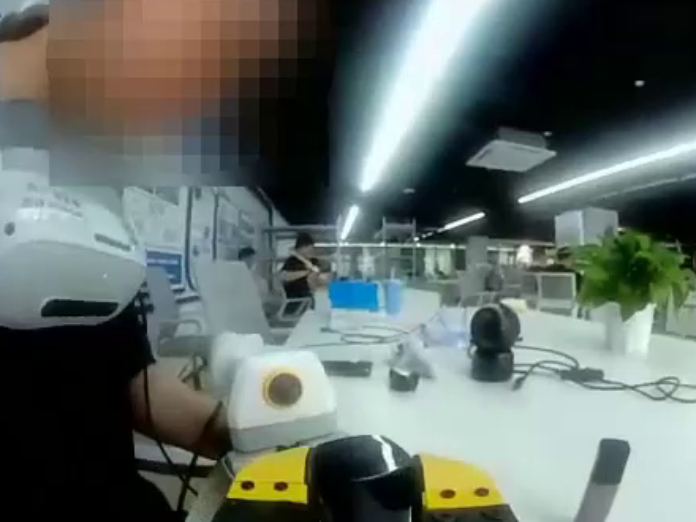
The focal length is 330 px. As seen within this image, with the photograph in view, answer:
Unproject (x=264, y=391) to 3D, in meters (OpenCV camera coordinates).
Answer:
(-0.054, 0.082, 0.199)

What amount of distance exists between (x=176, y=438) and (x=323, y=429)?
0.220m

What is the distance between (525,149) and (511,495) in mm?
3751

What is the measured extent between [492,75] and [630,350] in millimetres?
2546

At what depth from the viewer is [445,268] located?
5280 mm

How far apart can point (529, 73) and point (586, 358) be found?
255.2cm

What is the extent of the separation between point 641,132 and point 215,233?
4419mm

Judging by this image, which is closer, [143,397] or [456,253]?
[143,397]

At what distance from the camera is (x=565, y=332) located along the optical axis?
88.9cm

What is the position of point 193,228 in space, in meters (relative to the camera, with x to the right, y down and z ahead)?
(-1.261, -0.284, 2.548)

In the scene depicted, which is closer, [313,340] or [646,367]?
[646,367]

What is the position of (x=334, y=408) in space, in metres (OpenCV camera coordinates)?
(-0.011, 0.106, 0.226)

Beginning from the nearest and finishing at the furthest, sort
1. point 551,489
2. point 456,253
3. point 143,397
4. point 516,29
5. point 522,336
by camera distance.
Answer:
point 551,489 < point 143,397 < point 522,336 < point 516,29 < point 456,253

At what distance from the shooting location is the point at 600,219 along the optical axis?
11.445ft

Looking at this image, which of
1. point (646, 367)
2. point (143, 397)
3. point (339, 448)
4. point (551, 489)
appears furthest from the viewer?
point (646, 367)

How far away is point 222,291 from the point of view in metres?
1.251

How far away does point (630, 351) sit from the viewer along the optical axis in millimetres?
579

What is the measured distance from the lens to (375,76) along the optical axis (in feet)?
8.521

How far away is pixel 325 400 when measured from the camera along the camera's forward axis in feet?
0.723

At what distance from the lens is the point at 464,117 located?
3.128 m

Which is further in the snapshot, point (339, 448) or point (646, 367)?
point (646, 367)

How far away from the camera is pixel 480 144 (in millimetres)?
3441

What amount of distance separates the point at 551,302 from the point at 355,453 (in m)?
3.363
